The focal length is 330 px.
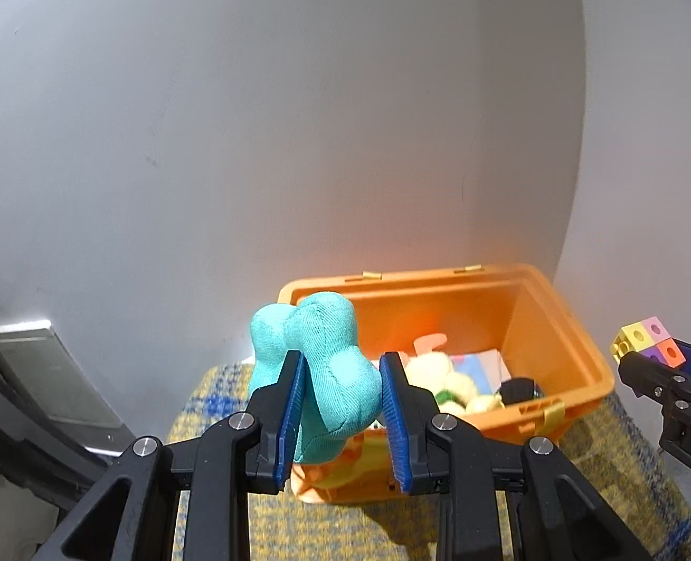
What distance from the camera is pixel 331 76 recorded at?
0.292m

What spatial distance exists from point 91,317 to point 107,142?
0.286m

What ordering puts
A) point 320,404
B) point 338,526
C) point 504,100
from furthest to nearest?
point 504,100
point 338,526
point 320,404

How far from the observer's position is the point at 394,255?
1.392 feet

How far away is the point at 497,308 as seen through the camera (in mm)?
373

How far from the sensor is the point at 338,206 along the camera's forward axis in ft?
1.237

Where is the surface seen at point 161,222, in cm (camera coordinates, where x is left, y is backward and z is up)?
(22.6, -34.9, 7.2)

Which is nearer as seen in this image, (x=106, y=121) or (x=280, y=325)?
(x=280, y=325)

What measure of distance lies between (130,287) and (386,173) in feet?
1.241

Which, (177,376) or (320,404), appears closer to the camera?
(320,404)

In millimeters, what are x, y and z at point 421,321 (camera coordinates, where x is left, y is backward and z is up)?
(-90, -376, -48)

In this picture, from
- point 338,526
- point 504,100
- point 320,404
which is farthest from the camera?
point 504,100

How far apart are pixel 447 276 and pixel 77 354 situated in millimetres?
631

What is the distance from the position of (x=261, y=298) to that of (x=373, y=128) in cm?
26.1

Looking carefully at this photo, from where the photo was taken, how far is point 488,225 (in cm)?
42.3

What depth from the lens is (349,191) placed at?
0.369 meters

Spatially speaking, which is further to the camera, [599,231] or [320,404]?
[599,231]

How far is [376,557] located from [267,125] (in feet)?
1.473

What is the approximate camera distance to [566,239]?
0.415 metres

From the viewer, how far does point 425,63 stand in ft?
0.954

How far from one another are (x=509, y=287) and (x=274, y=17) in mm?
402

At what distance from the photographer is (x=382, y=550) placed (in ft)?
0.740

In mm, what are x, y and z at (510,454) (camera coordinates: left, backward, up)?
(-44, -69, -46)
